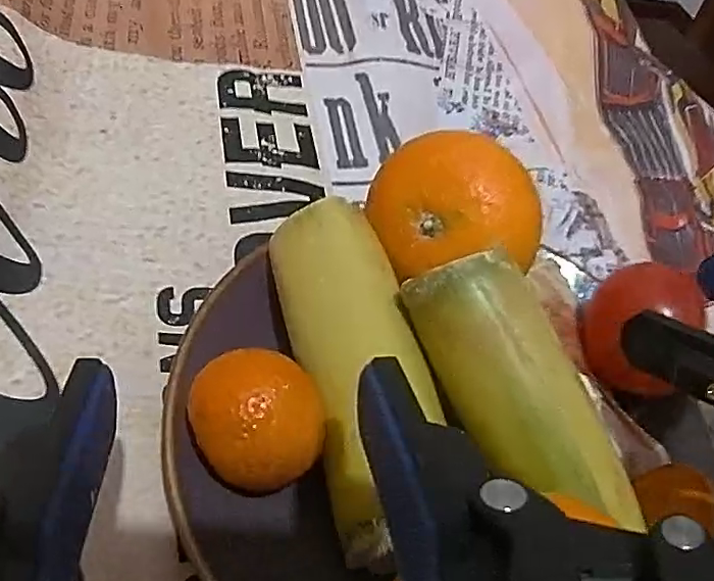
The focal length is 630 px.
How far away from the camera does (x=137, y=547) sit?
15.3 centimetres

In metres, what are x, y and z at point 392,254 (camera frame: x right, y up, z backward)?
(0.012, 0.012, -0.205)

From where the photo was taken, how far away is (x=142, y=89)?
250 millimetres

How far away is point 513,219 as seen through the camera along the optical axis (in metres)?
0.201

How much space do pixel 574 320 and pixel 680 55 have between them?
1.985 metres

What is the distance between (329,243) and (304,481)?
71mm

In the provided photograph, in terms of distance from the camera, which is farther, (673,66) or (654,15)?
(654,15)

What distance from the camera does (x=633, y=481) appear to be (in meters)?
0.187

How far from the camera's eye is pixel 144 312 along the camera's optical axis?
0.658ft

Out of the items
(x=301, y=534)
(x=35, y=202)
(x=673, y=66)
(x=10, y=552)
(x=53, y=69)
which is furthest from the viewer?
(x=673, y=66)

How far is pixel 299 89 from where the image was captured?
0.284 metres

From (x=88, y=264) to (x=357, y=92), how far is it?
0.510 feet

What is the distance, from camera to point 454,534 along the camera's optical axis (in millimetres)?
78

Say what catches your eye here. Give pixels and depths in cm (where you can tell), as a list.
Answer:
- red tomato (609, 348)
- dark round plate (240, 537): 14.7 cm
- table (36, 170): 20.6 cm
- small orange (257, 422): 14.8 cm

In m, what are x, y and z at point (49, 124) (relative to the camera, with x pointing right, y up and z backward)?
(-0.119, 0.064, -0.218)

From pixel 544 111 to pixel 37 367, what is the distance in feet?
0.889

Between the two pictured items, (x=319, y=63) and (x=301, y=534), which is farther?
(x=319, y=63)

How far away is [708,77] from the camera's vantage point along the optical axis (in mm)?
1758
